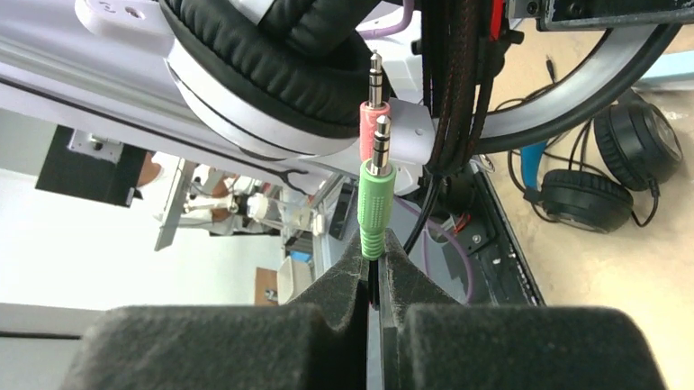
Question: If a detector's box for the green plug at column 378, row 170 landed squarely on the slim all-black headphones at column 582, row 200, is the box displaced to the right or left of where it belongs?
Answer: Right.

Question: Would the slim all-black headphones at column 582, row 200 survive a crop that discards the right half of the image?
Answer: No.

